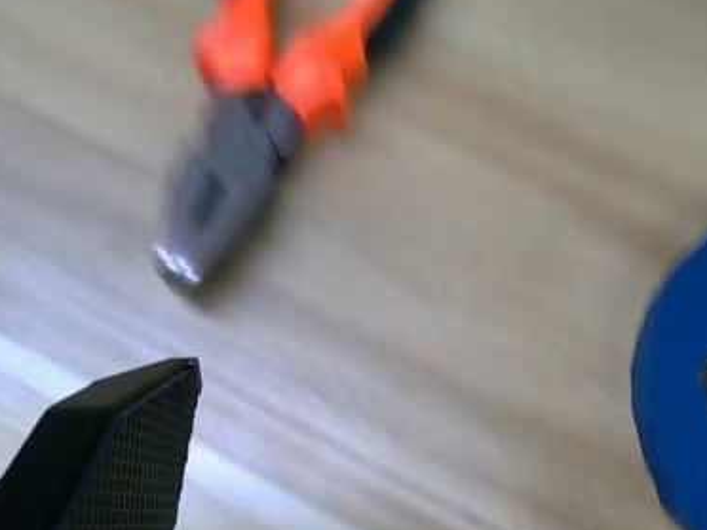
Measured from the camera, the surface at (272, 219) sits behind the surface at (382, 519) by 0.026 m.
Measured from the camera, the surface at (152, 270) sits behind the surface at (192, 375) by 0.090 m.
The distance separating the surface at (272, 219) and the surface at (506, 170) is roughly 0.063 m.
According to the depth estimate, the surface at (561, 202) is 0.197 m from the camera.
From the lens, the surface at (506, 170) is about 0.200 m away.
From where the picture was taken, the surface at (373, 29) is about 0.215 m away.
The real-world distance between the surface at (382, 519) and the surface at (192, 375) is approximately 0.087 m.
